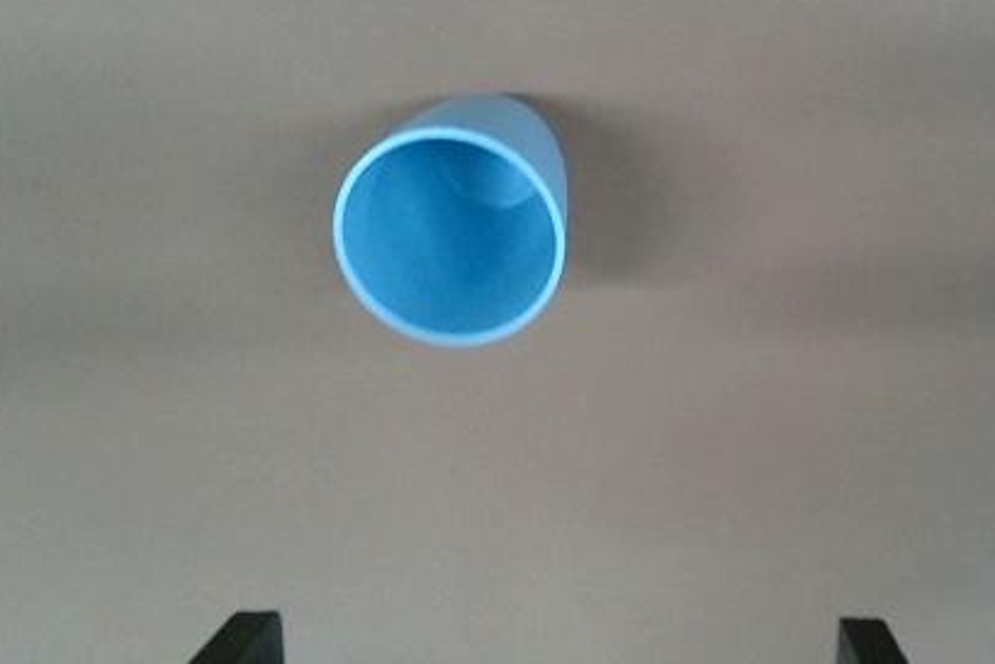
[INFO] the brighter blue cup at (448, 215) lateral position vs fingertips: 7 cm left.
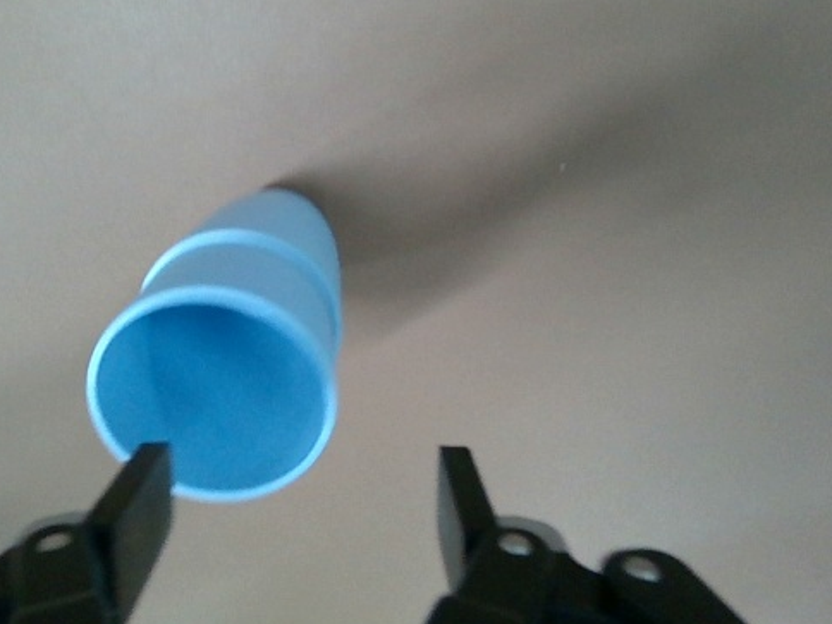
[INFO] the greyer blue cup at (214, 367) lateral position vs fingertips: 4 cm left.
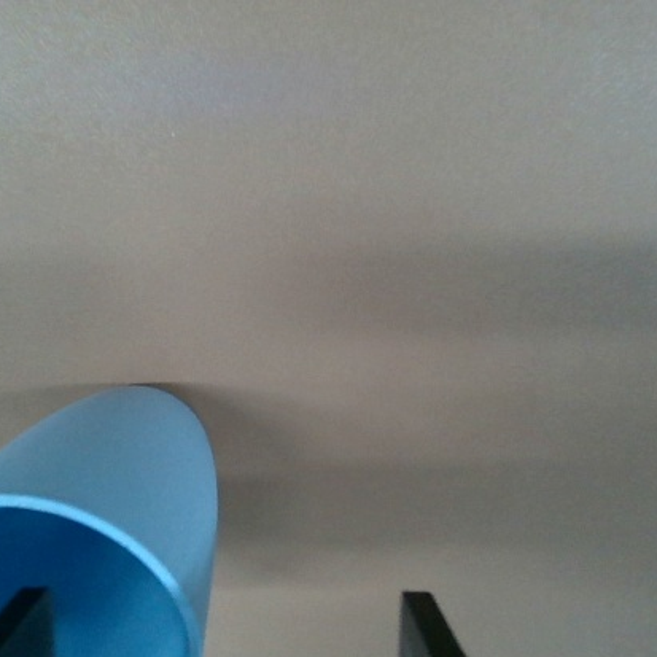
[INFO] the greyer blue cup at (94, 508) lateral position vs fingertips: 3 cm left.
